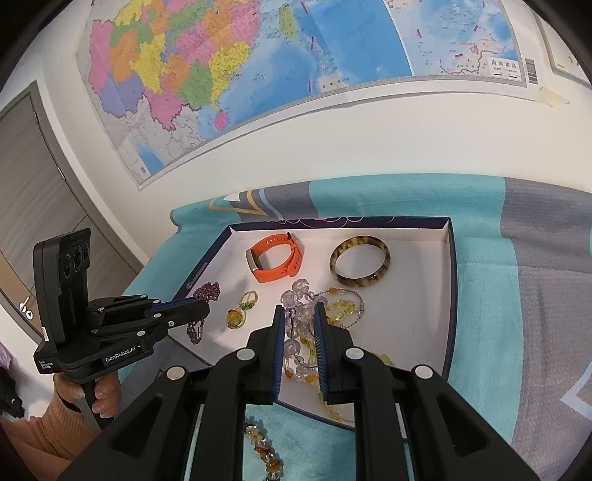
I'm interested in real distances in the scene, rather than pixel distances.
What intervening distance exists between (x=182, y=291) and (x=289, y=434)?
0.219 meters

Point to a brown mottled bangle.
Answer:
[361, 265]

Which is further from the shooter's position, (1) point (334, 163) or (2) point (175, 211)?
(2) point (175, 211)

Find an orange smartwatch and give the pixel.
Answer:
(276, 261)

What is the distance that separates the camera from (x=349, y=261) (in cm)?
22.9

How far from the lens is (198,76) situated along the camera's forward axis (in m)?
0.237

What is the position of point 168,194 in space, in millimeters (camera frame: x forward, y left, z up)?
(526, 349, 166)

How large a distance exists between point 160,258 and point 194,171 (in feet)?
0.694

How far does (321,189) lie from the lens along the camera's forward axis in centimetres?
29.0

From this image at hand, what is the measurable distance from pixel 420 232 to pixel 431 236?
0.042 feet

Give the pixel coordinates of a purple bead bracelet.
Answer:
(207,291)

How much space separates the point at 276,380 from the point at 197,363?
0.194 m

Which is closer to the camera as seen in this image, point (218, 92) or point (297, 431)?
point (297, 431)

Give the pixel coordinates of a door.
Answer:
(33, 192)

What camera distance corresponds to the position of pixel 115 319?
0.156m

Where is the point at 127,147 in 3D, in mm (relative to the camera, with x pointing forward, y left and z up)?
(455, 484, 307)

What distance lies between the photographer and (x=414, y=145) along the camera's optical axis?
0.208 metres

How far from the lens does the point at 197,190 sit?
458 millimetres

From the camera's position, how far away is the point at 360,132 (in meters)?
0.229

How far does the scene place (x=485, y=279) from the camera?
0.147 metres

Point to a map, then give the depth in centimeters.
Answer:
[259, 74], 21.4 centimeters

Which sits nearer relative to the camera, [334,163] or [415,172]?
[415,172]

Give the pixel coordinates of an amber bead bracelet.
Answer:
(263, 448)
